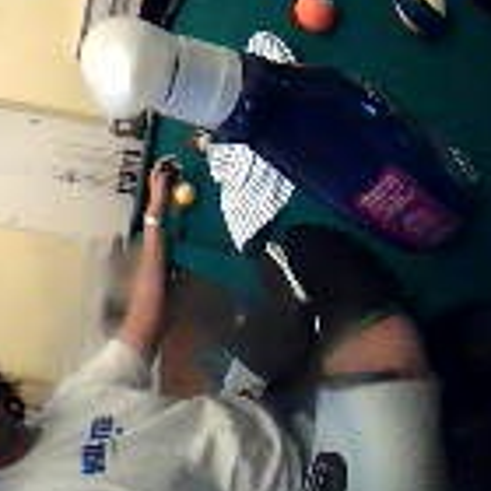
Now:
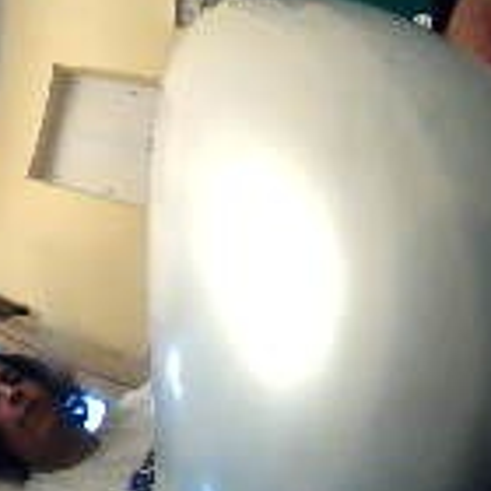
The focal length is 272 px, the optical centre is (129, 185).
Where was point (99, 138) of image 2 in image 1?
[2, 167]
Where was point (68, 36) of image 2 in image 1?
out of view
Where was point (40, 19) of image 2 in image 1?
out of view
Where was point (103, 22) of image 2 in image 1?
[9, 53]
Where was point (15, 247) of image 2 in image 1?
out of view
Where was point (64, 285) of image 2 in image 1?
out of view
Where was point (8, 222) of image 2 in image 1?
out of view
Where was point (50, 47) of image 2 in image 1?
out of view
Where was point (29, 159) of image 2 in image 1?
out of view
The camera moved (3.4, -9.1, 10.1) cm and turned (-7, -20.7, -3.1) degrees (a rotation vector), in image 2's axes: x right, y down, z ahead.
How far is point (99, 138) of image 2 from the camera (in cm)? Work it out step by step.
In image 1: (2, 167)
Lens distortion: too large to triangulate
Depth ≈ 331.7 cm
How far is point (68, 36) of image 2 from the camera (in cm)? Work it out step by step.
In image 1: out of view, so can't triangulate
Depth ≈ 287.6 cm
